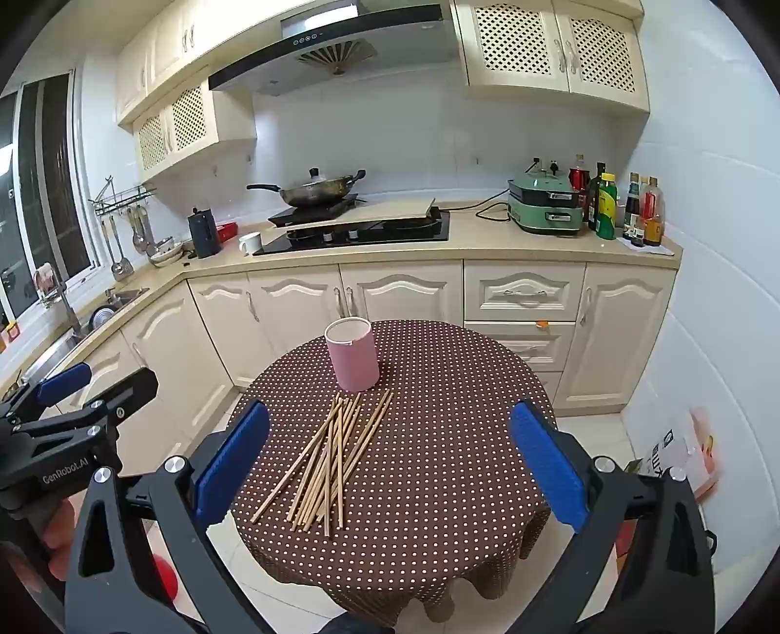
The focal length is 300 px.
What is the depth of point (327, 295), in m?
1.03
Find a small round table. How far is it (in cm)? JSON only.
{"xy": [438, 487], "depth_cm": 33.7}
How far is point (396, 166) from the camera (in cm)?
125.7
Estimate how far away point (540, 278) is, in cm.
83.0
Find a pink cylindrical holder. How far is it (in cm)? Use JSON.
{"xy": [351, 353], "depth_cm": 47.2}
